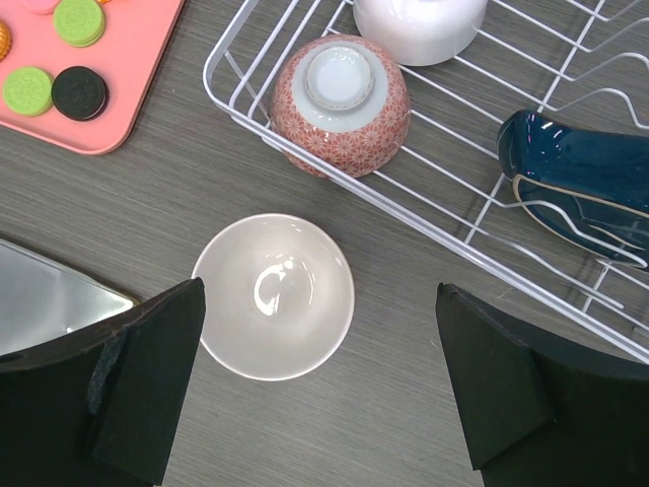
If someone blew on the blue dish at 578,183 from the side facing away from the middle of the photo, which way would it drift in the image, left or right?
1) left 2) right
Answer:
1
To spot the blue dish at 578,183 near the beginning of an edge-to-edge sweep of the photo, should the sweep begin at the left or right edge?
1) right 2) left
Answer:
1
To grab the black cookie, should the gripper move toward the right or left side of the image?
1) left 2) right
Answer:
1
